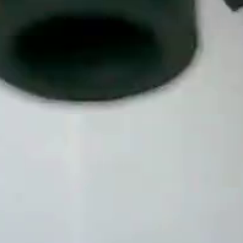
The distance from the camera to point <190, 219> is 27 cm.
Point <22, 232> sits 27 cm from the camera.
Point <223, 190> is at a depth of 27 cm.
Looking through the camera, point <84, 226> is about 27 cm away.
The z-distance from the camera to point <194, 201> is 27 cm.
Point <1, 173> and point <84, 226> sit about 5 cm from each other.
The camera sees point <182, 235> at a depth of 27 cm.
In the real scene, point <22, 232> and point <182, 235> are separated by 8 cm, point to point.
